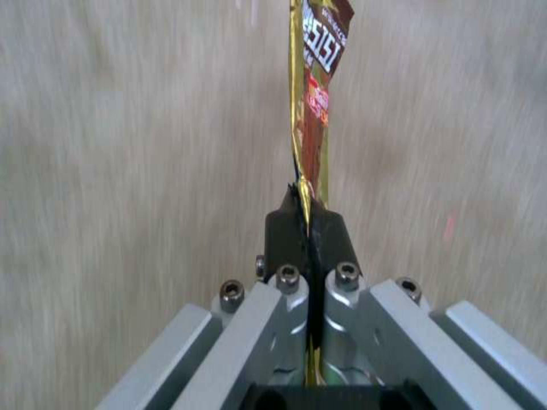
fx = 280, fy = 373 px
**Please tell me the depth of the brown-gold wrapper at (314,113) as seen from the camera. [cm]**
12.5 cm

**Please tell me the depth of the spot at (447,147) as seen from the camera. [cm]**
26.7 cm

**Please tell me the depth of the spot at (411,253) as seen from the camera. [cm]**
22.5 cm

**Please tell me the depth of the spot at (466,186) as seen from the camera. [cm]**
25.5 cm

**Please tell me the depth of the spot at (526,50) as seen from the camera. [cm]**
33.4 cm

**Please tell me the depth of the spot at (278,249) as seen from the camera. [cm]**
10.6 cm

